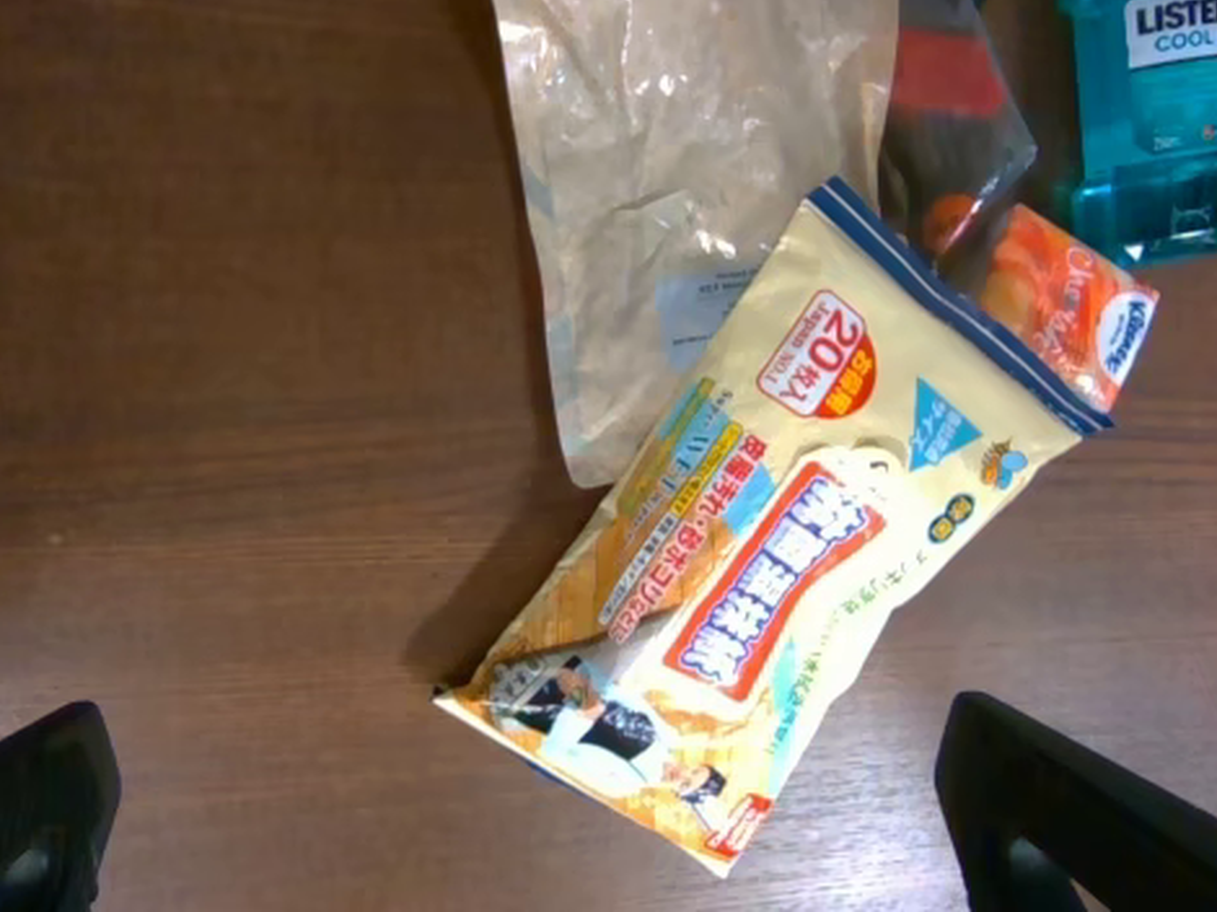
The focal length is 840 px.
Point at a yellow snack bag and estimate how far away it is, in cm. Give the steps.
Location: (868, 421)
Edge pixels: (560, 777), (967, 300)
Size in the image = √((967 − 560)² + (777 − 300)²) = 627 px
Actual size ≈ 21.3 cm
Depth = focal length × actual size ÷ size in the image = 840 × 21.3 ÷ 627 = 28.5 cm
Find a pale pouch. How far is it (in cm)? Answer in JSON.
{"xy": [695, 84], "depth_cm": 28.6}
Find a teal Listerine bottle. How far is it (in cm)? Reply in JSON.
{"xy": [1179, 198], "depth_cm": 31.0}
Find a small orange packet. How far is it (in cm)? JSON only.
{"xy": [1062, 299], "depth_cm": 31.1}
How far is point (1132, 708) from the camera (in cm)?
36.6
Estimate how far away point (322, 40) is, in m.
0.29
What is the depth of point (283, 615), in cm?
30.1
